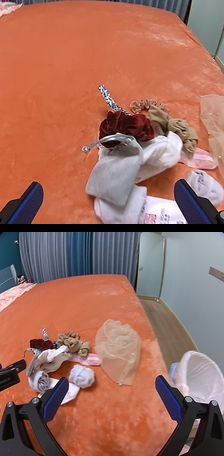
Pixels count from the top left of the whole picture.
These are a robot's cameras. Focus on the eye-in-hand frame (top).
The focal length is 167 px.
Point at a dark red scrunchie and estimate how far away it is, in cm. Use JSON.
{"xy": [125, 125], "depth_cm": 18.0}
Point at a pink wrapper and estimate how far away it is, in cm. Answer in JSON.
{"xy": [201, 160], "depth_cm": 25.5}
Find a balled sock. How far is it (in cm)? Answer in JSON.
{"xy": [207, 185], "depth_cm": 18.6}
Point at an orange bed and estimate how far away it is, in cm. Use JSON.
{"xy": [12, 98], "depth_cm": 32.3}
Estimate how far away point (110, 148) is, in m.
0.199
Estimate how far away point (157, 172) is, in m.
0.212
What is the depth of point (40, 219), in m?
0.189
